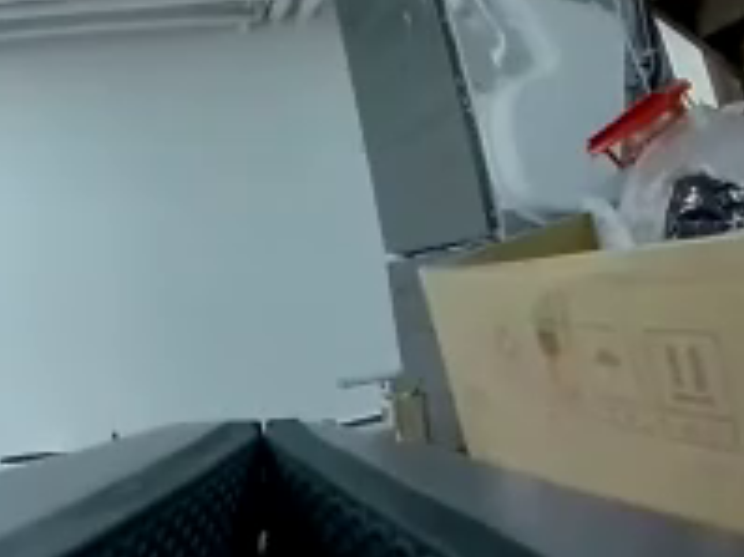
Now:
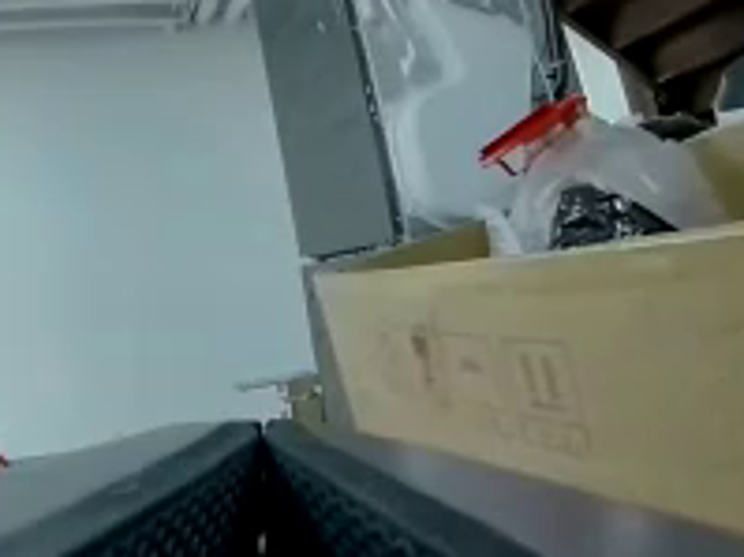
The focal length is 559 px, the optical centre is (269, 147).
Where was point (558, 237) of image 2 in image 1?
[673, 228]
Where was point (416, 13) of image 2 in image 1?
[506, 1]
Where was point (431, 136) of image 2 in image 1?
[526, 128]
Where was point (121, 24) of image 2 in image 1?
[195, 24]
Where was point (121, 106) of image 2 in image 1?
[197, 105]
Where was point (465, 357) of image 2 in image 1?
[601, 349]
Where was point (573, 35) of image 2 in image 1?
[661, 23]
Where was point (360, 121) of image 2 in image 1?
[451, 113]
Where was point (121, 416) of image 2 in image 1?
[197, 413]
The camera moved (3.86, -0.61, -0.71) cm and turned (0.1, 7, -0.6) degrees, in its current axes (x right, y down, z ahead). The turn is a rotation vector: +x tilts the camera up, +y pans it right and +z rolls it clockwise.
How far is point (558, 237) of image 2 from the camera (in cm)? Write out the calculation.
Same point in image 1: (673, 228)
Lens distortion: too large to triangulate
Depth by eye: about 53.8 cm
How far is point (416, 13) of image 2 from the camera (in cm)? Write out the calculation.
Same point in image 1: (506, 1)
Lens distortion: too large to triangulate
Depth by eye: about 106.0 cm
